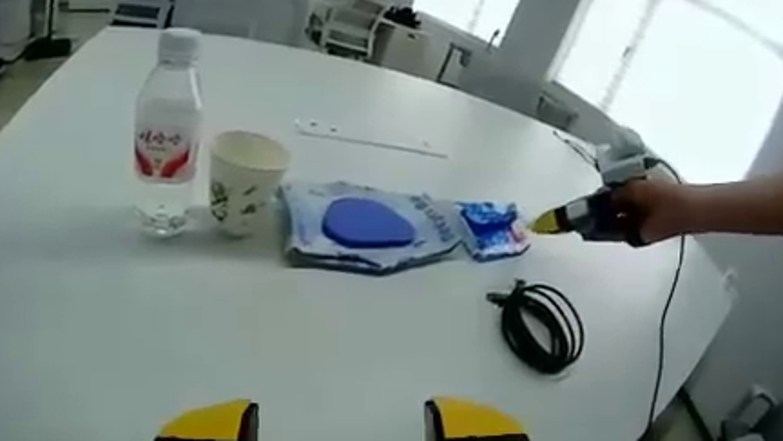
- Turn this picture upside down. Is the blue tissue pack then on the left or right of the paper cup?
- Left.
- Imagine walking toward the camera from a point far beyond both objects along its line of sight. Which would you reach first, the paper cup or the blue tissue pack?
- The blue tissue pack.
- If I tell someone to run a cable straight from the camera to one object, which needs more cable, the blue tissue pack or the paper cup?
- The blue tissue pack.
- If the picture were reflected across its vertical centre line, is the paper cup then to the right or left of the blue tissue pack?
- Right.
